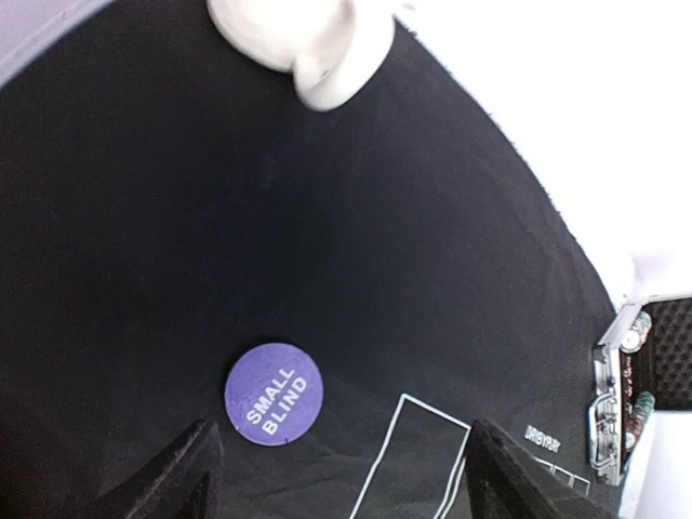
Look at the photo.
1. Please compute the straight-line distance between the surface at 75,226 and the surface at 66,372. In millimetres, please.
Estimated: 57 millimetres.
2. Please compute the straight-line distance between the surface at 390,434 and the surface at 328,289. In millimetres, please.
Estimated: 88 millimetres.
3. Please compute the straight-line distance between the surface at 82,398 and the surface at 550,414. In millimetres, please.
Estimated: 354 millimetres.
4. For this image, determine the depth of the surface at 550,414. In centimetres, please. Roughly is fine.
Approximately 28 centimetres.
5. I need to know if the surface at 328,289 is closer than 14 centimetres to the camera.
no
